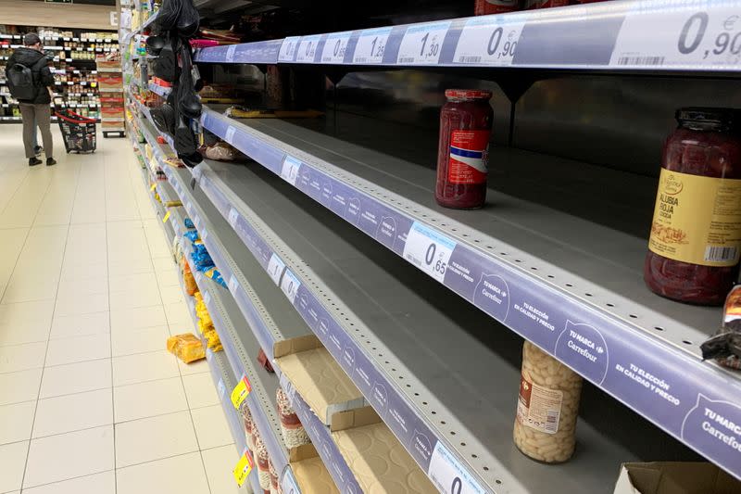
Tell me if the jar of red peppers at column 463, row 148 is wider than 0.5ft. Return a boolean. False
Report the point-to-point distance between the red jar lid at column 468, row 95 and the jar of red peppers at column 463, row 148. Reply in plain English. About 0.3ft.
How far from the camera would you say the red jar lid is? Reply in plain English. Somewhere near 4.2ft.
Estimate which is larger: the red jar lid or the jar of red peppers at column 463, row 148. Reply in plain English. The jar of red peppers is bigger in reality.
